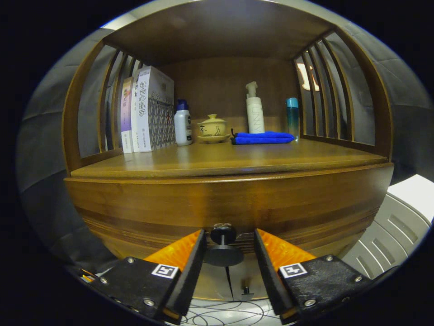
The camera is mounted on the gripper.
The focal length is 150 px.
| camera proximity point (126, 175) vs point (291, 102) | point (126, 175) |
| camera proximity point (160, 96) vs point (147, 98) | point (147, 98) |
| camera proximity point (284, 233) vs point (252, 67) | point (284, 233) |
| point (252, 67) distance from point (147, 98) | 0.37 m |
